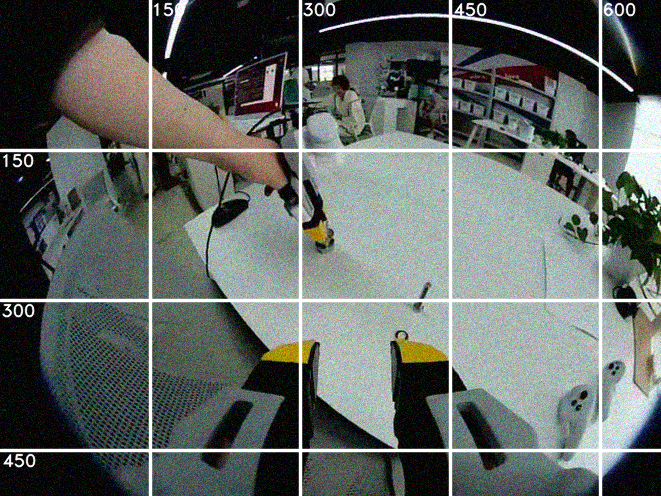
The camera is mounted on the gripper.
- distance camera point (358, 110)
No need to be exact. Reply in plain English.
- 7ft or so.
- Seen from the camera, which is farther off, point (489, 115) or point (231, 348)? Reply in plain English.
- Point (489, 115) is further.
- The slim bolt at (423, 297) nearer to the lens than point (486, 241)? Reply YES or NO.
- YES
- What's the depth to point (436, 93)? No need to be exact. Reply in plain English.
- The camera is 12ft from point (436, 93).
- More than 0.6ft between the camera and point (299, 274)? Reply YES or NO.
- YES
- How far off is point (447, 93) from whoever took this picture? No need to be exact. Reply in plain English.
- It's roughly 13ft from the lens.
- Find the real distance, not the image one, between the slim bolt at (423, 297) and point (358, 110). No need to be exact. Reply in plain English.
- About 8ft.
